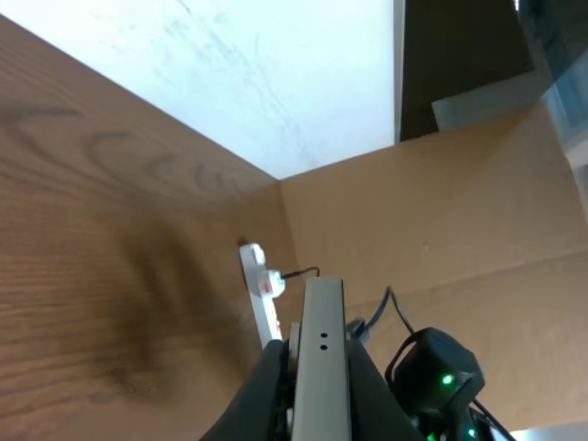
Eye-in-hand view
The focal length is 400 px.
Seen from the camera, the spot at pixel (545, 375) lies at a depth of 96.9 cm.
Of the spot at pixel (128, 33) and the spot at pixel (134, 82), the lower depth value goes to the spot at pixel (128, 33).
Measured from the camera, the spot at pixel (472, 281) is 103.9 cm away.
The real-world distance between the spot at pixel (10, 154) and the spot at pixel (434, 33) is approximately 86.2 cm.
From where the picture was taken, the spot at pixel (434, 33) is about 88.4 cm away.
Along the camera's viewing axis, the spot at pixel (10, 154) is 33.5 cm out.
